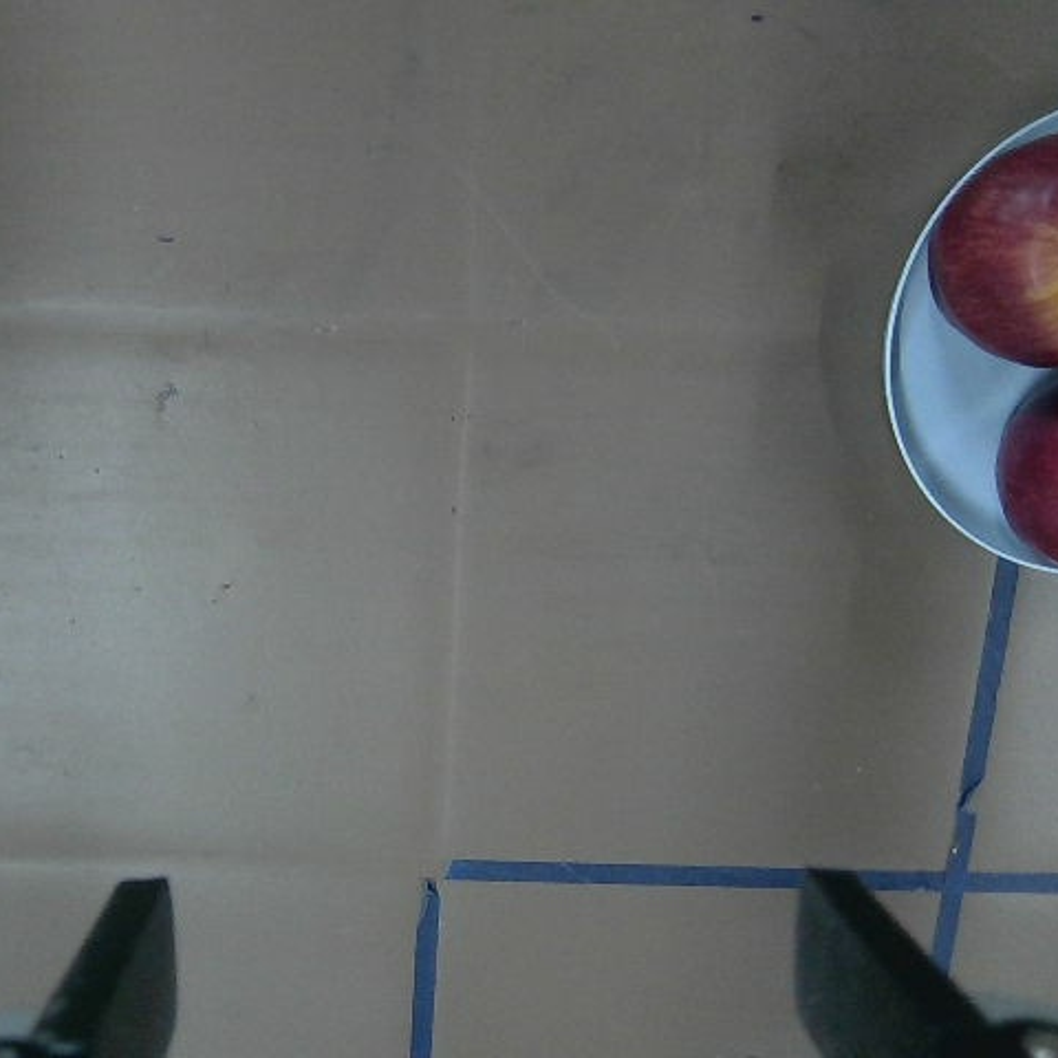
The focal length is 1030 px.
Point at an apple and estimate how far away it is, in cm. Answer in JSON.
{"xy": [1019, 236], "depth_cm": 33.6}
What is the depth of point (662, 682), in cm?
44.0
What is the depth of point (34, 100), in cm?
39.1
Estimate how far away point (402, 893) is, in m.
0.460
